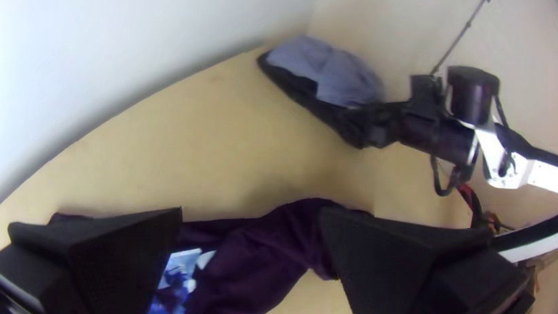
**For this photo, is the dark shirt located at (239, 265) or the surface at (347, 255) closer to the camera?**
surface at (347, 255)

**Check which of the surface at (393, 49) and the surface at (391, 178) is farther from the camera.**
surface at (393, 49)

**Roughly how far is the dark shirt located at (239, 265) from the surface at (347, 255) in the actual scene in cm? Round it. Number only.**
22

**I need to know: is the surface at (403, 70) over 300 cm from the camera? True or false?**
False

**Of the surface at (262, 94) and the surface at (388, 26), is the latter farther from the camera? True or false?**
True

